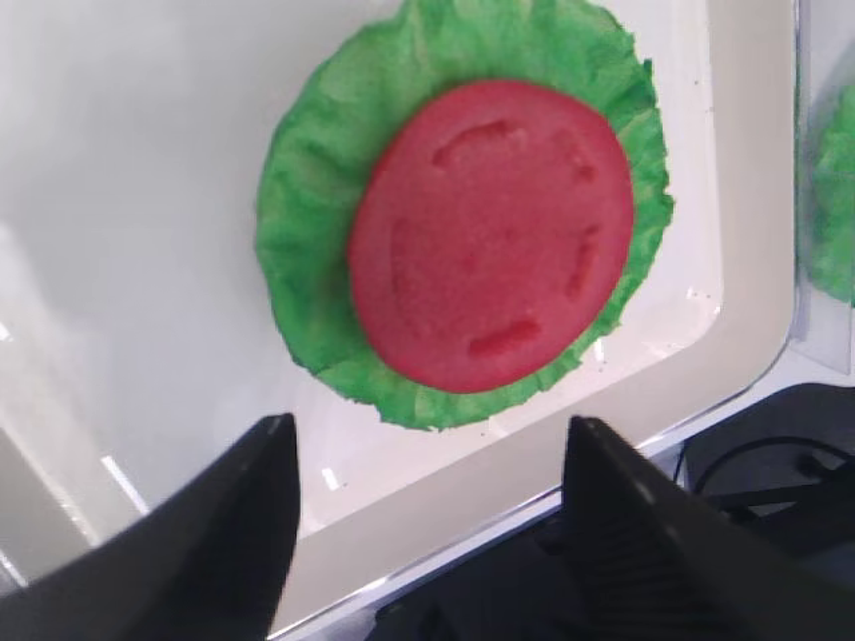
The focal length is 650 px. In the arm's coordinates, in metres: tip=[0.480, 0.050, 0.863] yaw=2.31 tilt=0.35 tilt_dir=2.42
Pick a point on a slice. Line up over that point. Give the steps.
Slice: at (490, 237)
Going straight down, the gripper lands at: (360, 336)
Error right in the picture ≈ 0.035 m
Error up in the picture ≈ 0.024 m
Picture right, in the arm's axes = (cos(yaw), sin(yaw)) = (cos(2.31), sin(2.31)) = (-0.674, 0.739)
Picture up, in the arm's axes = (-sin(yaw), cos(yaw)) = (-0.739, -0.674)
Move = error right × picture right + error up × picture up = 0.035 × (-0.674, 0.739) + 0.024 × (-0.739, -0.674) = (-0.041, 0.010) m
New position = tip + move = (0.480, 0.050) + (-0.041, 0.010) = (0.439, 0.060) m
Length of the move = √((-0.041)² + 0.010²) = 0.042 m
Already lined up (within 0.02 m)? 0.042 ≥ 0.02, so no
